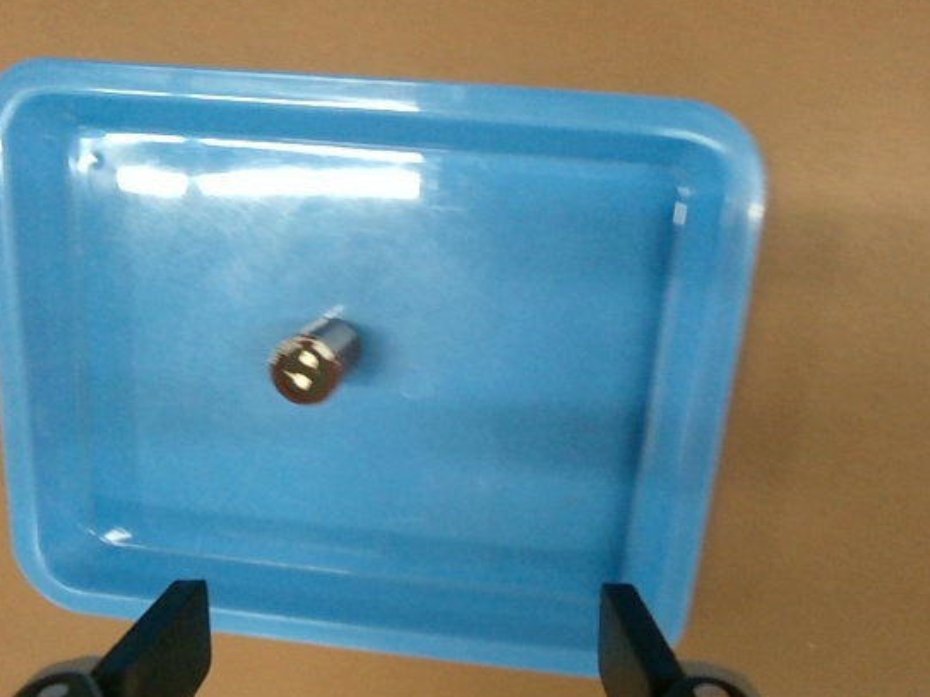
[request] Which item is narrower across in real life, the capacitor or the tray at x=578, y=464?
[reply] The capacitor
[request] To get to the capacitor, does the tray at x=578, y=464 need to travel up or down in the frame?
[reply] Up
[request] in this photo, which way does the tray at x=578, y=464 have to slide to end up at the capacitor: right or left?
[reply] Left
